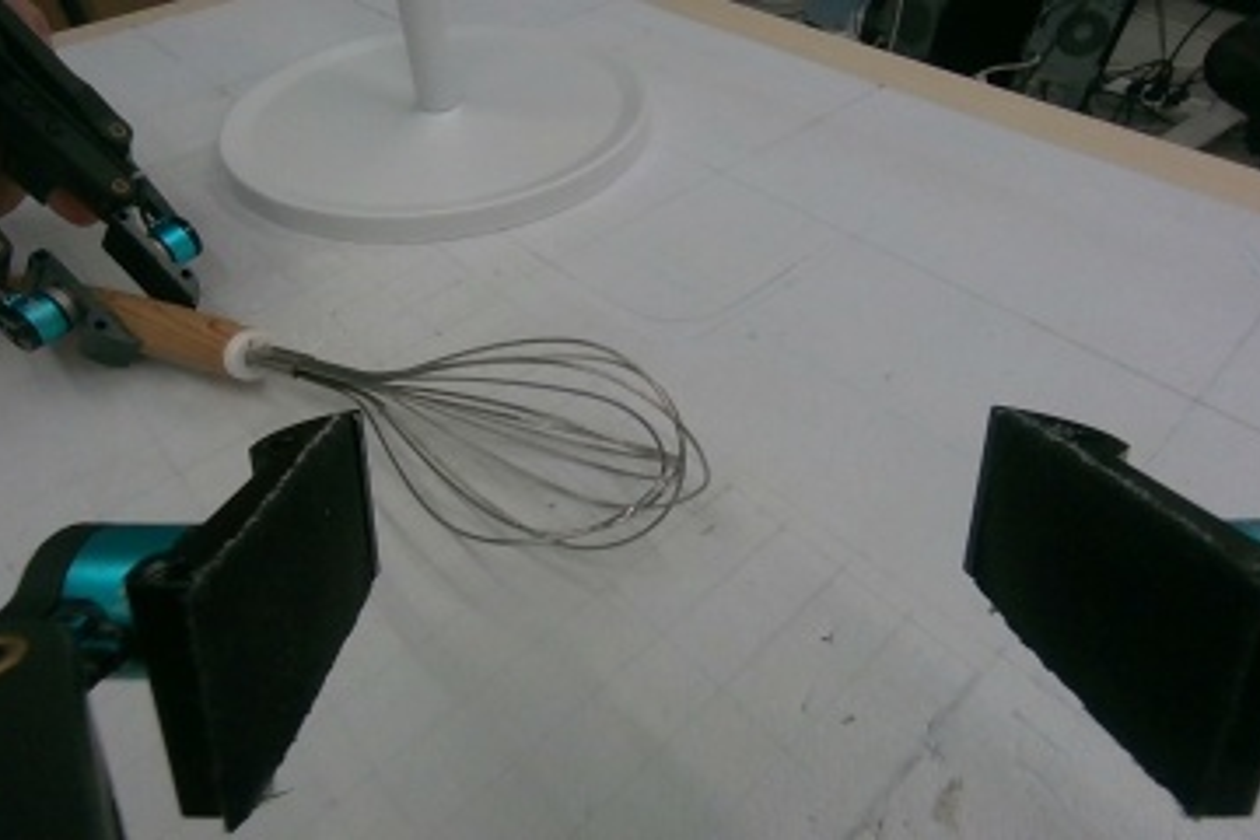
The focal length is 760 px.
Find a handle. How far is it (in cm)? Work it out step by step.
Location: (190, 341)
Edge pixels: (169, 363), (183, 309)
Size in the image = √((183 - 169)² + (363 - 309)²) = 56 px
True size ≈ 1.9 cm
Distance from the camera = focal length · true size / size in the image = 760 · 1.9 / 56 = 25.8 cm
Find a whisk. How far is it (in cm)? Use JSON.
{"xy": [533, 432], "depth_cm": 23.7}
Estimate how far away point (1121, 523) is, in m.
0.07
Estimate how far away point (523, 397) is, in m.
0.25
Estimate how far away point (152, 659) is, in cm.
6.4
